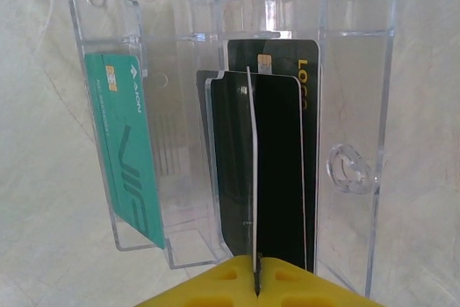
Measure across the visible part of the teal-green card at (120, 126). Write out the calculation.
Physical size ≈ 8.5 cm
Opposite edges: (111, 54), (135, 229)
Size in pixels = √((135 - 111)² + (229 - 54)²) = 177 px
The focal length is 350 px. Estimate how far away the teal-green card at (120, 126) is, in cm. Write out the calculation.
Depth = focal length · physical size / size in pixels = 350 · 8.5 / 177 = 16.8 cm
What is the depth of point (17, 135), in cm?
16.9
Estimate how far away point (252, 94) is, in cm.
11.8
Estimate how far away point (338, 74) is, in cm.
20.7
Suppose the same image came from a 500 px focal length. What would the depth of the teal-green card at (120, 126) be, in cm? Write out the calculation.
Depth = focal length · physical size / size in pixels = 500 · 8.5 / 177 = 24.0 cm
